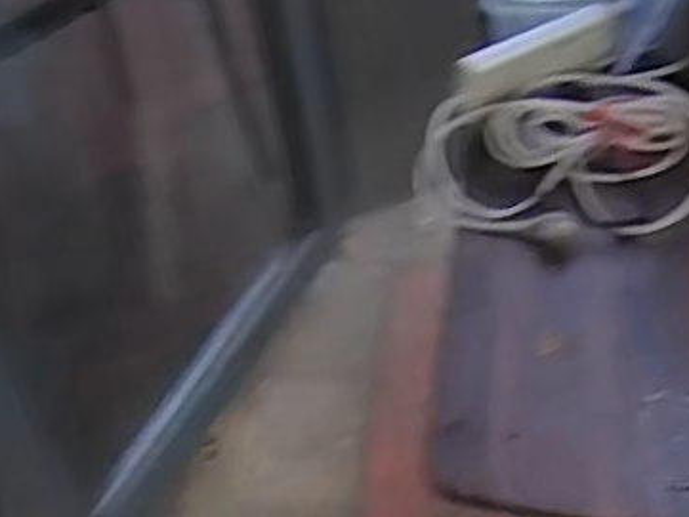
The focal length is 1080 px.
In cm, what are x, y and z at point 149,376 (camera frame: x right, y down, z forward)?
(-34.7, 21.4, 196.1)

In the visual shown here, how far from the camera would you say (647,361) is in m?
0.960

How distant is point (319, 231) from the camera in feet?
6.343

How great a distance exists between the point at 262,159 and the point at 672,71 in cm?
109.6

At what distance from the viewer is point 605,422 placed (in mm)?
936

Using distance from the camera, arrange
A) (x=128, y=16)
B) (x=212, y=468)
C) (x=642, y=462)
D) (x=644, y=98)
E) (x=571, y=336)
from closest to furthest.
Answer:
1. (x=642, y=462)
2. (x=571, y=336)
3. (x=644, y=98)
4. (x=212, y=468)
5. (x=128, y=16)

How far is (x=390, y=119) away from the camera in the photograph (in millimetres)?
1988

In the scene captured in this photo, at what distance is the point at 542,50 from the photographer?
1174 millimetres

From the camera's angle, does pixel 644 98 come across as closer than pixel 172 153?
Yes

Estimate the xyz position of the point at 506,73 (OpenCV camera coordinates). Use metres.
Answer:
(0.175, -0.199, 1.163)

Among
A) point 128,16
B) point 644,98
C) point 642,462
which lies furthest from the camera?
point 128,16

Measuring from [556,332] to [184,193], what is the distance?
1077 mm

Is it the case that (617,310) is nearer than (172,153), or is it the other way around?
(617,310)

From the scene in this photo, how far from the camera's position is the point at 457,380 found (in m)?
1.005

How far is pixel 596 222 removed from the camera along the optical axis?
1.096 metres

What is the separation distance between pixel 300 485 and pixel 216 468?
0.465 feet

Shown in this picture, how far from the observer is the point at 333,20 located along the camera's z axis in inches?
73.22

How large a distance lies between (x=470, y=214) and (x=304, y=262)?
2.611ft

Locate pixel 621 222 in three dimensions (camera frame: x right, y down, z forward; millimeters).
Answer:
(285, -38, 1096)

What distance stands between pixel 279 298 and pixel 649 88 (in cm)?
90.3

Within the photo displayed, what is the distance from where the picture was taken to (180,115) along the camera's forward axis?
1916mm

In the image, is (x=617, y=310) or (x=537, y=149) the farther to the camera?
(x=537, y=149)

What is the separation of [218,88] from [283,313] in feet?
1.644
